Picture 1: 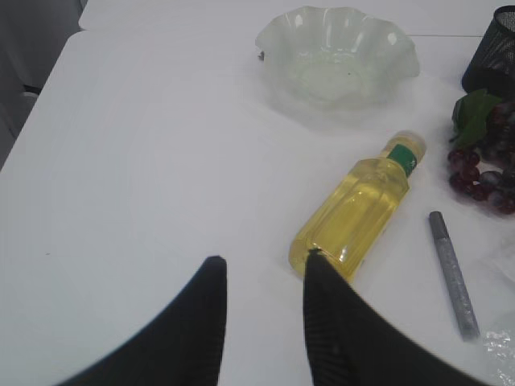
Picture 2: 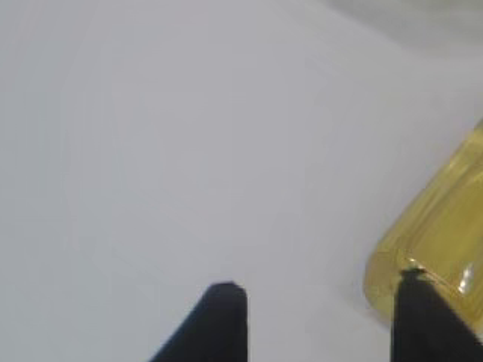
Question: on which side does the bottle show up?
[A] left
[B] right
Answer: B

